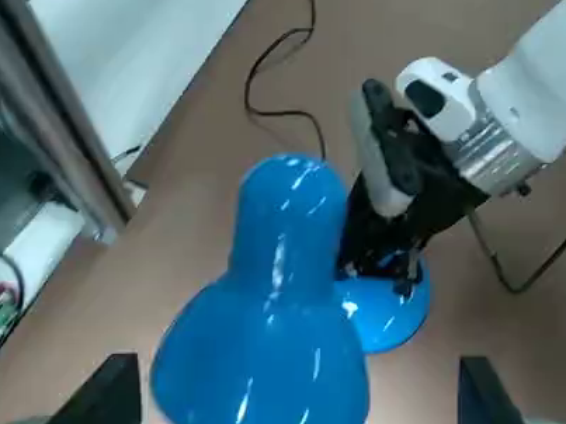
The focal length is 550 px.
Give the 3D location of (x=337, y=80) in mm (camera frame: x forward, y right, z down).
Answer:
(699, 72, -171)

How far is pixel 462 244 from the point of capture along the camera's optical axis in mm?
598

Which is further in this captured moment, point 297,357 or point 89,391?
point 297,357

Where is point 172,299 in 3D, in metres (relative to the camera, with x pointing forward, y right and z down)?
(0.576, -0.112, 0.090)

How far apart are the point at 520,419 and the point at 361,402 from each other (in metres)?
0.15

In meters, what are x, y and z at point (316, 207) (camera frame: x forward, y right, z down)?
(0.252, 0.016, -0.002)

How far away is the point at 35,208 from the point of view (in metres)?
0.62

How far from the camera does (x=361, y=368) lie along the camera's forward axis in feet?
0.85

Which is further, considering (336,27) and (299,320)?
(336,27)

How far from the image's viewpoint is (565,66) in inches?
13.62

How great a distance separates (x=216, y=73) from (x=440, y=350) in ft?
1.42

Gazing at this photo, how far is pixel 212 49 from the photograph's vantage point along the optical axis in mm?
726

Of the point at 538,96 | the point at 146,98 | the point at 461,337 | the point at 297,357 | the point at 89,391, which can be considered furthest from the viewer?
the point at 146,98

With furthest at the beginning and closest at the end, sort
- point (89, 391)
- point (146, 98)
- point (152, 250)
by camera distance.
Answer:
1. point (146, 98)
2. point (152, 250)
3. point (89, 391)

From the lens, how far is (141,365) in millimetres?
548

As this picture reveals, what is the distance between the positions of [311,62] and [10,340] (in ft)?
1.53

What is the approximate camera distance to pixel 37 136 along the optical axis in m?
0.44

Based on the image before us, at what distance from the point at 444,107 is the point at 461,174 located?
2.11 inches

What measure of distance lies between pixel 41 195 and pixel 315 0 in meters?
0.44

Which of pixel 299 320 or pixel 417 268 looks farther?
pixel 417 268

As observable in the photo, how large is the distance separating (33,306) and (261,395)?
0.42 meters

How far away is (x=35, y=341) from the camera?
0.56 m

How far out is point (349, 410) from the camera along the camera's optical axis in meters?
0.24
